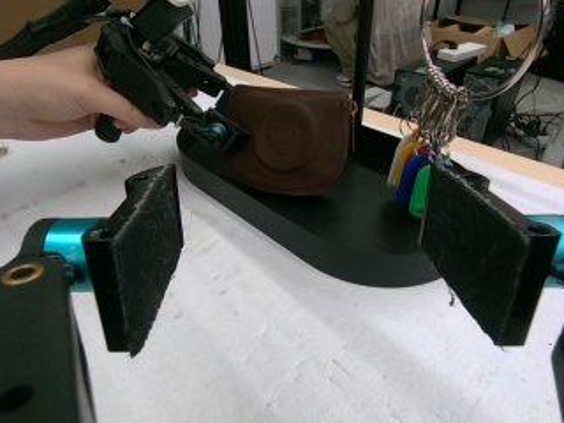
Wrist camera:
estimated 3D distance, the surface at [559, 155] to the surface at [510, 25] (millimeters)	1220
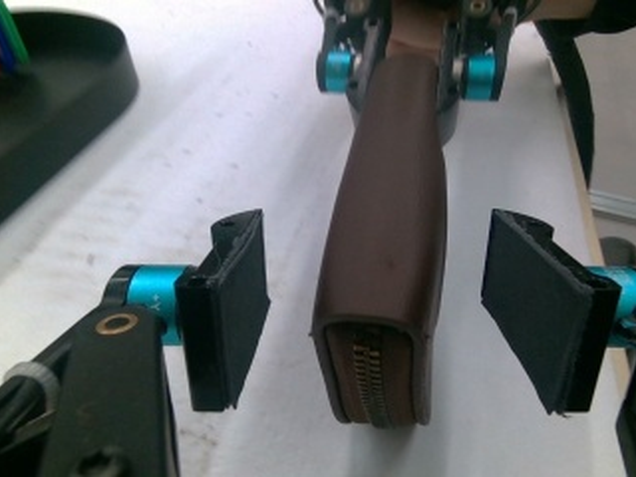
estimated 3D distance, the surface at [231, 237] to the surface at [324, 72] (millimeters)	100
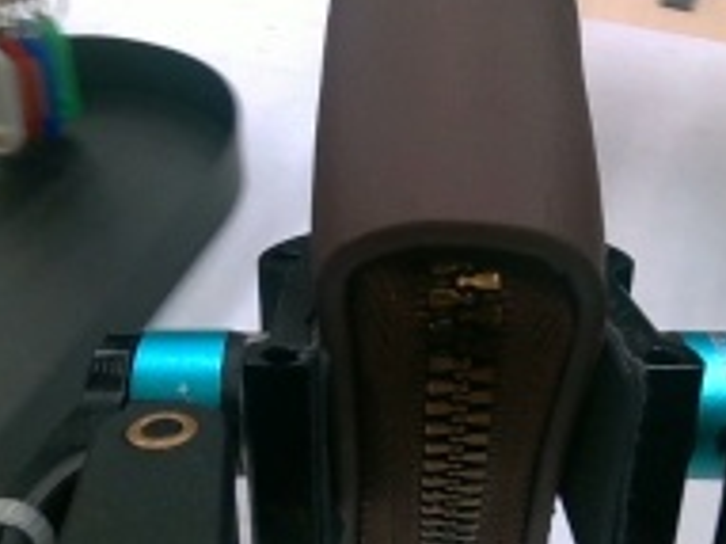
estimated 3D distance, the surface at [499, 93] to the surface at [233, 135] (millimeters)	261
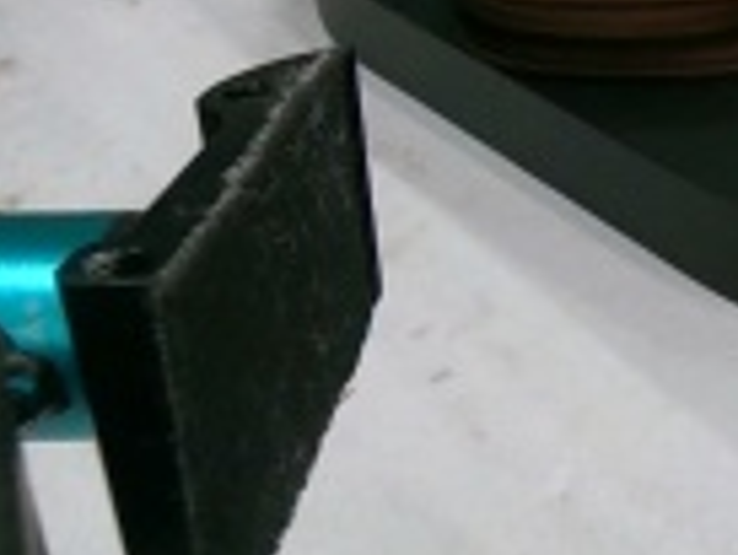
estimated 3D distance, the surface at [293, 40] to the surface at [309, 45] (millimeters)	7
